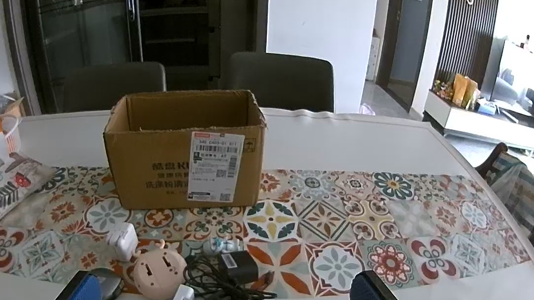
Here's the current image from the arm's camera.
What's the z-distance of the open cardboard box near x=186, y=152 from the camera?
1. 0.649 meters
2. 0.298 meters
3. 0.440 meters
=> 3. 0.440 meters
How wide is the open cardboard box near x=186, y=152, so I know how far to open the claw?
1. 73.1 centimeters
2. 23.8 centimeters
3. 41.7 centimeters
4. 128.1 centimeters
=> 2. 23.8 centimeters
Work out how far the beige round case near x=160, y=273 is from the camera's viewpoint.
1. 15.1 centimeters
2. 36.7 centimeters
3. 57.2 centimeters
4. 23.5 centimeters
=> 2. 36.7 centimeters
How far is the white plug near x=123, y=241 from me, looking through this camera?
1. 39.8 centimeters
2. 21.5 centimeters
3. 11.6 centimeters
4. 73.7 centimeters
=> 1. 39.8 centimeters
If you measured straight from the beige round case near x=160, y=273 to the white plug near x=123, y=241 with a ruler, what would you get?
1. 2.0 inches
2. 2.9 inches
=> 2. 2.9 inches
